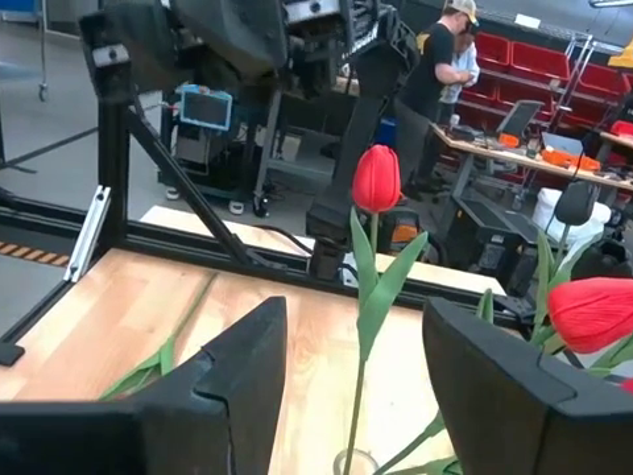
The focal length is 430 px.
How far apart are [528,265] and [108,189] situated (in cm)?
211.7

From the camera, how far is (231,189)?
298.2 centimetres

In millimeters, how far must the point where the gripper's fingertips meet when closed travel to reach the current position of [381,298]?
195

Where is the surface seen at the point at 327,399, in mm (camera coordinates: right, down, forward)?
(14, 197, 517)

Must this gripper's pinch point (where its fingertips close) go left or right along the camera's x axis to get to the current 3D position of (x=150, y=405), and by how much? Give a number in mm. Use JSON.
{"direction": "left", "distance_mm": 25}

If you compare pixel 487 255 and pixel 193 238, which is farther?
pixel 487 255

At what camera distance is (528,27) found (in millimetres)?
3953

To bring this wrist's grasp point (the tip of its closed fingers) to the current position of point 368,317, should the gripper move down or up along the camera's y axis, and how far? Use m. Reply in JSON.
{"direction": "down", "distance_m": 0.038}

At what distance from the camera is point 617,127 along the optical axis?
3650 millimetres

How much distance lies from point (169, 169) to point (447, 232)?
215.1cm

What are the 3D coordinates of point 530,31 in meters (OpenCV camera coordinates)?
(2.017, -1.943, 3.967)

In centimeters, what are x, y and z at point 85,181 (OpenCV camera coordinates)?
(-153.7, -37.2, 280.9)

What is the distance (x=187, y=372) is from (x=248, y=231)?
2.596 ft

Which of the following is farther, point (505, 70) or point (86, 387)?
point (505, 70)

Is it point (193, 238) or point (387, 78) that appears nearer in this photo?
point (387, 78)

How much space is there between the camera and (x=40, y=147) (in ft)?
10.335

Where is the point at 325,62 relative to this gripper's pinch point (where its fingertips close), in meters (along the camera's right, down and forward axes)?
(-0.005, -0.136, 0.175)

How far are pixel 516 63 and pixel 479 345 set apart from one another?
4.355 meters

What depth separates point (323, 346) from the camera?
0.602m

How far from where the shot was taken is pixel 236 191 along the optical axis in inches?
115.87

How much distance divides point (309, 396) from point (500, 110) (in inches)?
148.72

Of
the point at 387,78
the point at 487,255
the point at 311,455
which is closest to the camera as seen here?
the point at 311,455

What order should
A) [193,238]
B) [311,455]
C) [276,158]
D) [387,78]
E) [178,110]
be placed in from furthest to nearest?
[276,158], [178,110], [193,238], [387,78], [311,455]

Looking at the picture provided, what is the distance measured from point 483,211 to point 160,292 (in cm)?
216.9

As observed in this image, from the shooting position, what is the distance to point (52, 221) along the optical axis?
705mm

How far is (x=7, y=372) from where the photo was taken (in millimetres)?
452

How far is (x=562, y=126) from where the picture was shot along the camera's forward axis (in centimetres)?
385.0
